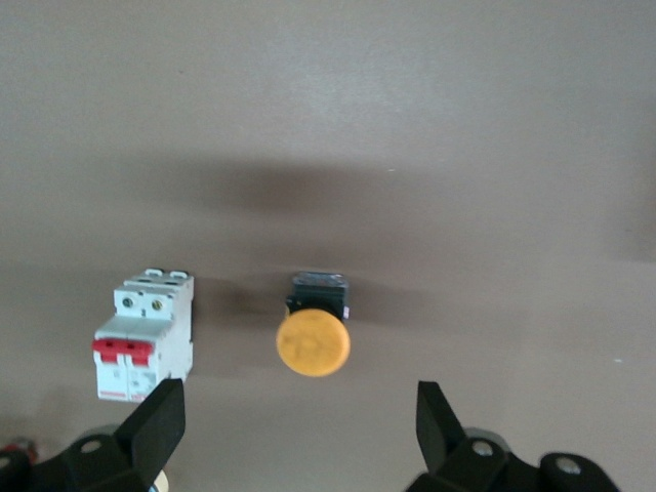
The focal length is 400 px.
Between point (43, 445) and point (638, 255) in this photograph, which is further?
point (43, 445)

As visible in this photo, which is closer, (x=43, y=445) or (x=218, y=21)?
(x=218, y=21)

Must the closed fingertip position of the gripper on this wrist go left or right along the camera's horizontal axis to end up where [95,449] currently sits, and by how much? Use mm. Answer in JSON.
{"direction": "left", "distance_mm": 52}

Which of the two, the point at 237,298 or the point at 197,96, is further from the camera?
the point at 237,298

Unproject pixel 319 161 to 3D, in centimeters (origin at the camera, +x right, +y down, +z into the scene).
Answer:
(-0.7, -5.7, 26.1)

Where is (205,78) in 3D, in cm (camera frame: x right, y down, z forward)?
(-7.8, -10.6, 24.6)

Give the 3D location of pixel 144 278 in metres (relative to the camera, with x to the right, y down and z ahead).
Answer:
(-0.123, 0.020, 0.261)

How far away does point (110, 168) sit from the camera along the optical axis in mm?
259

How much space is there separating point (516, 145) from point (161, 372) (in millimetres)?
267

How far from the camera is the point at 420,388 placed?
14.1 centimetres

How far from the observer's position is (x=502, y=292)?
0.290 m

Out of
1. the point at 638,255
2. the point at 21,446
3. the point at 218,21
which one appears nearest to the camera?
the point at 218,21

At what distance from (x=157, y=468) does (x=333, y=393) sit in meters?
0.196

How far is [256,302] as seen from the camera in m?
0.287

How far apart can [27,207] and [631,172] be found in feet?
1.350

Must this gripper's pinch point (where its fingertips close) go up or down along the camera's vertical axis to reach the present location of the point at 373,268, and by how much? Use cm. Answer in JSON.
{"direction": "up", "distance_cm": 4.5}

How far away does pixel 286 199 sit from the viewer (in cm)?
26.8

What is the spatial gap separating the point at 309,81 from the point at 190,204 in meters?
0.112

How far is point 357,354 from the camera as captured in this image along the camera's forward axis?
0.985 feet

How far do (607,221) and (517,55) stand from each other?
0.435 ft

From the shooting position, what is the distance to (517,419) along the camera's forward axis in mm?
320

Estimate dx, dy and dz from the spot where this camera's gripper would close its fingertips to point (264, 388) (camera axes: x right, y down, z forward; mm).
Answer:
(-40, 50, 143)

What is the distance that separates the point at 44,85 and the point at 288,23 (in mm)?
157

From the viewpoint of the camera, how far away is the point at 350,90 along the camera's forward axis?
250 millimetres

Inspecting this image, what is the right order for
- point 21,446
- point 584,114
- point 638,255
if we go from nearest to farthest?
point 584,114 → point 638,255 → point 21,446

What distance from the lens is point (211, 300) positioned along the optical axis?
285mm

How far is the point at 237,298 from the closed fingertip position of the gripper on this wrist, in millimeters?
136
